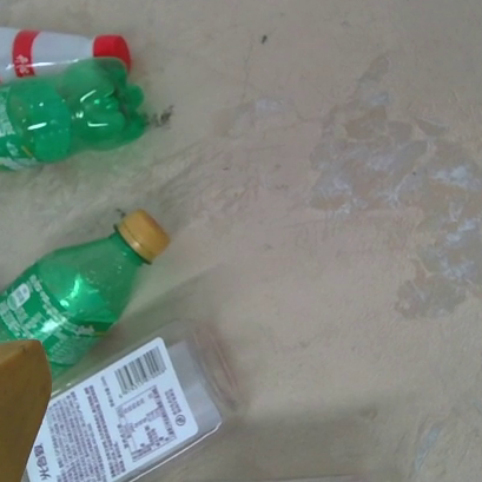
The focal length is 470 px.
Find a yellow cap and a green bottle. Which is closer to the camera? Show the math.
Yellow cap: at (138, 228), depth ≈ 26.8 cm
Green bottle: at (27, 121), depth ≈ 29.7 cm
Depths: 26.8 < 29.7
Answer: yellow cap
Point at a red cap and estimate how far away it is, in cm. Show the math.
Location: (109, 45)
Edges: (95, 41), (130, 54)
Apparent span = √((130 − 95)² + (54 − 41)²) = 37 px
Actual span ≈ 2.6 cm
Depth = focal length × actual span / apparent span = 470 × 2.6 / 37 = 33.0 cm
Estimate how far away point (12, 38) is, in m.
0.34
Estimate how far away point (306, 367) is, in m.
0.26
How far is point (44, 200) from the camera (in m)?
0.34
